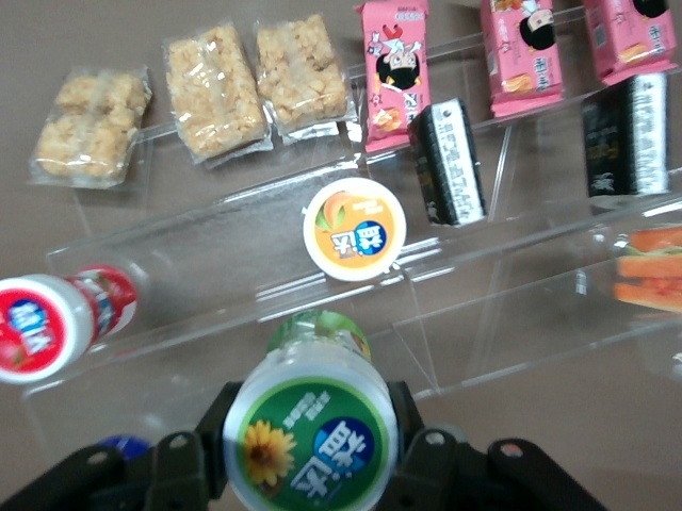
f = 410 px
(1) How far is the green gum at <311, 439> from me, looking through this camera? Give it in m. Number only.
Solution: 0.121
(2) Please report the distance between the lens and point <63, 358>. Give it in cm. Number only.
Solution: 21.2
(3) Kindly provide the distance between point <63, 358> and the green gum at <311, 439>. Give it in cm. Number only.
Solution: 16.5
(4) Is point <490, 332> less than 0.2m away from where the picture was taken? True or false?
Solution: false
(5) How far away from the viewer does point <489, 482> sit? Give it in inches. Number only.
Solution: 3.8
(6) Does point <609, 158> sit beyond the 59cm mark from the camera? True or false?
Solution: false
